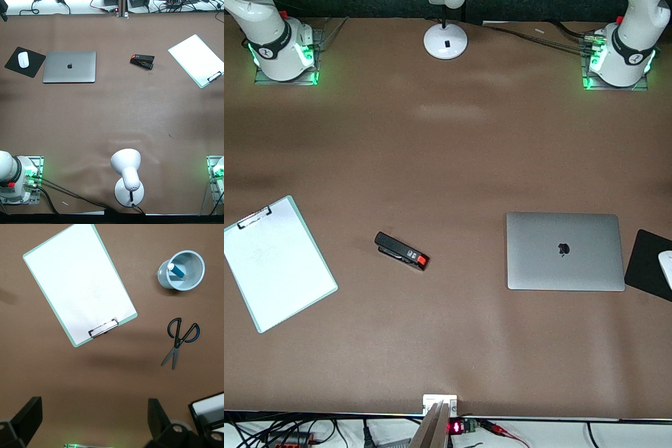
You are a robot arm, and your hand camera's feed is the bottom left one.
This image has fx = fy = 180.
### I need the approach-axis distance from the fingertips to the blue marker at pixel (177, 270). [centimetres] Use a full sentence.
The along-axis distance from the fingertips to the blue marker at pixel (177, 270) works out to 29 centimetres.

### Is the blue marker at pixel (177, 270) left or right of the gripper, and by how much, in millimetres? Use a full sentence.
The lateral move that lines the hand up with the blue marker at pixel (177, 270) is 180 millimetres right.

